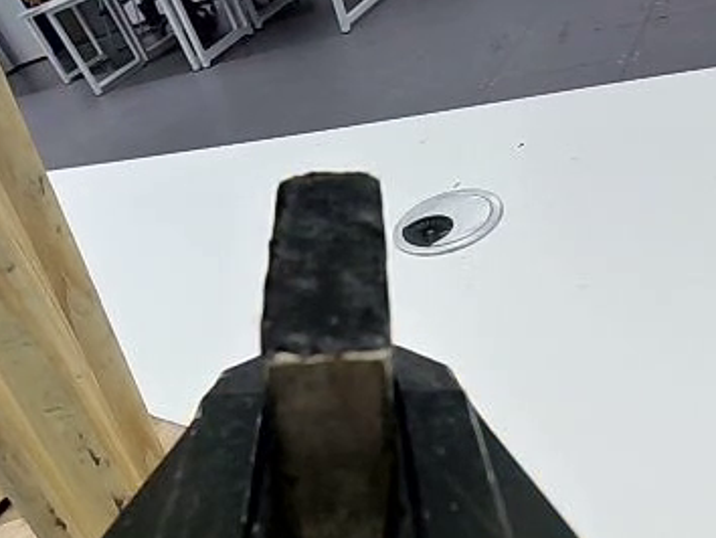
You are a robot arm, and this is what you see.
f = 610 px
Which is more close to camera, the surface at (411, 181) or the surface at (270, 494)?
surface at (270, 494)
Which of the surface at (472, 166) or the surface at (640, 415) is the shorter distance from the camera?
surface at (640, 415)
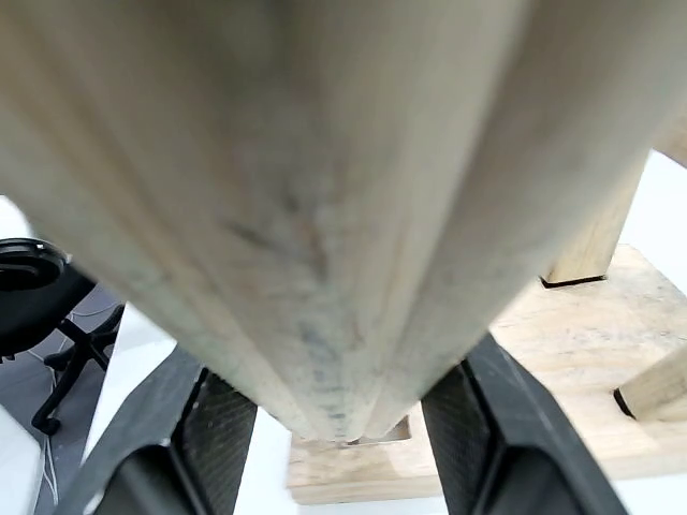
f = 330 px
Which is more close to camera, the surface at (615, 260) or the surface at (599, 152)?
surface at (599, 152)
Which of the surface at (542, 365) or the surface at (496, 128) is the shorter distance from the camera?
surface at (496, 128)
